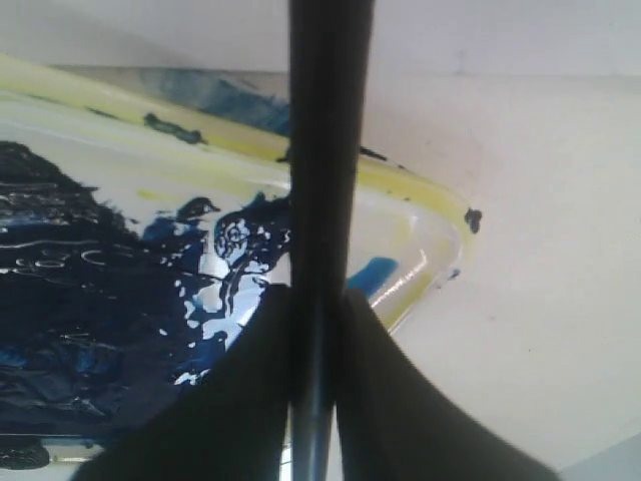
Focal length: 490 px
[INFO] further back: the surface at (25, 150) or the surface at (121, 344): The surface at (121, 344)
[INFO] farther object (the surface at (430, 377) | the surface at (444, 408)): The surface at (430, 377)
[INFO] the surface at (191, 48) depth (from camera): 10.1 centimetres
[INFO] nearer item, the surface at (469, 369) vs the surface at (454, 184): The surface at (454, 184)
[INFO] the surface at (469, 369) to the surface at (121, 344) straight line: 15.9 centimetres
